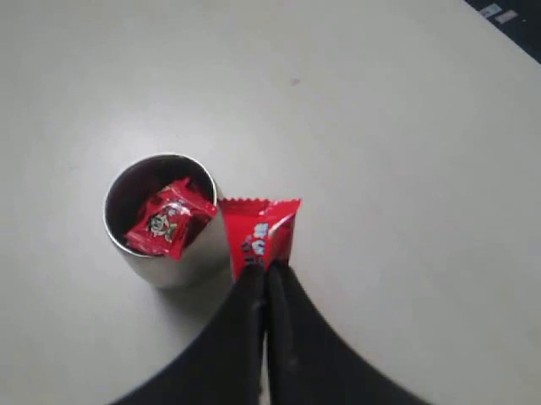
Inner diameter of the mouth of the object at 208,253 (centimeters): 6.3 cm
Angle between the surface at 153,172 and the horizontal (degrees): 71 deg
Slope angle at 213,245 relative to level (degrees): 88 deg
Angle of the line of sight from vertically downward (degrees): 27 deg
